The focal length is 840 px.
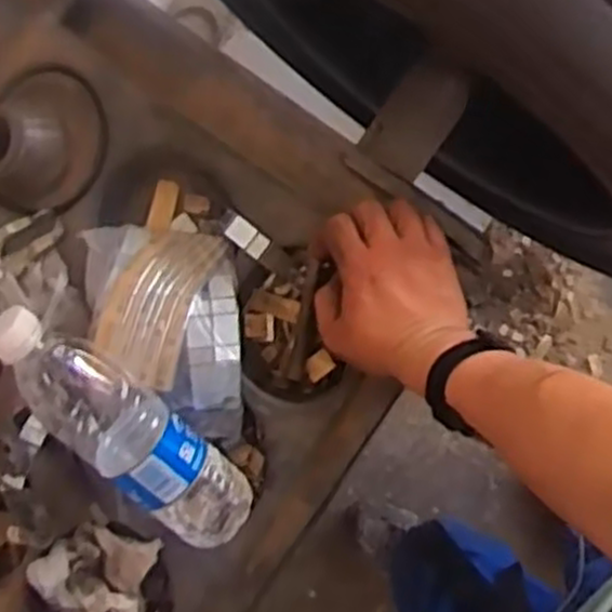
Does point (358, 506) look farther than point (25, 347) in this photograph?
Yes

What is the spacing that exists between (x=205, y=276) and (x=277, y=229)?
6.7cm

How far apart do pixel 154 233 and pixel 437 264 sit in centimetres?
22.0

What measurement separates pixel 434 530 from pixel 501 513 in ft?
1.435

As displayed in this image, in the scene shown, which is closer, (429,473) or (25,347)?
(25,347)

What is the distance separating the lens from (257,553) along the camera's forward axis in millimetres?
643

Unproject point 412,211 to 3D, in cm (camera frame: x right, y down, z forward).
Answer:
(7.9, -7.0, 61.8)

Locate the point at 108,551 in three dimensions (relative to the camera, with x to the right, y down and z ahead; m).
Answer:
(-0.144, 0.180, 0.632)

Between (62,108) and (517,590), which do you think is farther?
(517,590)

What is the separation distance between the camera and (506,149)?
0.875 meters

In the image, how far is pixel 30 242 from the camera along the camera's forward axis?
62.3cm

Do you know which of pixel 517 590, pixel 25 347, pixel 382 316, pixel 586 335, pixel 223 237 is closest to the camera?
pixel 25 347

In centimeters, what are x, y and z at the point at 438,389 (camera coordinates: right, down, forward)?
(8.9, 5.6, 56.0)

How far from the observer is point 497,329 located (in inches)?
54.16

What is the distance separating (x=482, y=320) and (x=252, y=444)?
31.75 inches

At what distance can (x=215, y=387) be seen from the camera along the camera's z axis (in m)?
0.616

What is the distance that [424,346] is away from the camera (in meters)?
0.587

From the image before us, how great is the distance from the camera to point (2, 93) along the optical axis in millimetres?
655

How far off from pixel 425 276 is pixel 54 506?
1.055ft

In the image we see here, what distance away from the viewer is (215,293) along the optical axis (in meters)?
0.624

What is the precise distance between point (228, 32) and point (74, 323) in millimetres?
938

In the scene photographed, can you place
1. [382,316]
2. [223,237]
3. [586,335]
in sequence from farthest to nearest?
[586,335]
[223,237]
[382,316]

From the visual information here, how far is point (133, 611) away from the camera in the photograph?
2.066 feet
